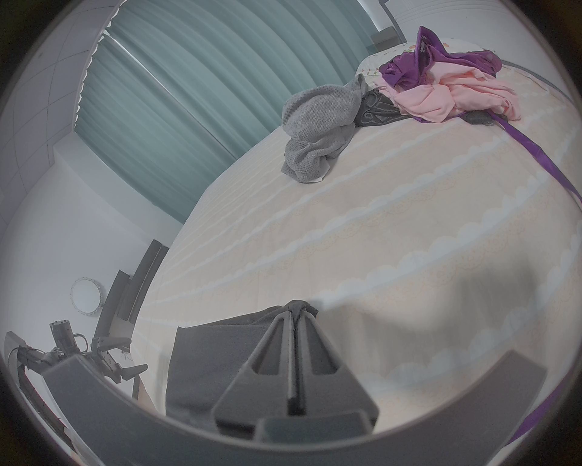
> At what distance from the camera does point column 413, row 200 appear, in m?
Close to 0.131 metres.
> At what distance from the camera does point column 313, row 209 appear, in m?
Close to 0.217 metres.
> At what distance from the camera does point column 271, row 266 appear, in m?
Close to 0.204 metres.
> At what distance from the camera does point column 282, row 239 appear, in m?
Close to 0.223 metres.
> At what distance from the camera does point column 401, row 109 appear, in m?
Close to 0.201 metres.
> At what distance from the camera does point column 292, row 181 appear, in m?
Close to 0.306 metres.
